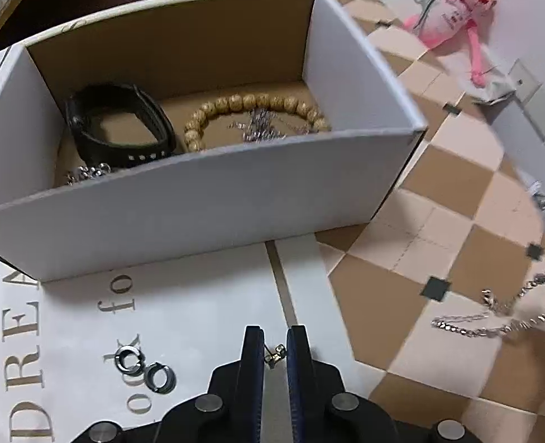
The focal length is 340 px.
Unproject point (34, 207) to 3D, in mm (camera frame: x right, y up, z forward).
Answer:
(-79, 6, 95)

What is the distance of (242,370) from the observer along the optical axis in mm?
91

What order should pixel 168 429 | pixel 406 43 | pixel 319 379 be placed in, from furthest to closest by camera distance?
pixel 406 43 > pixel 319 379 > pixel 168 429

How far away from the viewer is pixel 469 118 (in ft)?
0.727

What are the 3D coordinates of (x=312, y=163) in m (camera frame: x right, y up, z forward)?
(0.014, 0.020, 0.117)

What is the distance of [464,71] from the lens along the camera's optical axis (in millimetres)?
662

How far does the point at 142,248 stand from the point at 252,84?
134mm

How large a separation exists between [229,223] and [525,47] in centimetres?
78.2

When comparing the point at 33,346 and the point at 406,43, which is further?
the point at 406,43

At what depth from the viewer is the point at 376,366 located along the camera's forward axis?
0.139 meters

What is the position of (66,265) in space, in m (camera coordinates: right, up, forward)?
(-0.095, -0.019, 0.137)

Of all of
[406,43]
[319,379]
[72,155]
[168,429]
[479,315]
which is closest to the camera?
[168,429]

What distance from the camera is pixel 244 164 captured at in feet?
0.354

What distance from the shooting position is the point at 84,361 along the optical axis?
132 millimetres

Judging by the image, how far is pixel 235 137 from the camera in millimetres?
193

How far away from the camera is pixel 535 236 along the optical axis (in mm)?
175

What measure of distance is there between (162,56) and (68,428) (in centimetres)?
20.6

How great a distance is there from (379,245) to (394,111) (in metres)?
0.070

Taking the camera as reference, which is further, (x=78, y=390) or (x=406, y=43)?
(x=406, y=43)

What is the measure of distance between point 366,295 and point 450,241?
0.061 metres

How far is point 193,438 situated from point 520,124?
84.7 cm

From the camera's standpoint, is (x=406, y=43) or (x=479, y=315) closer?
(x=479, y=315)

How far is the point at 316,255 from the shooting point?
0.164m
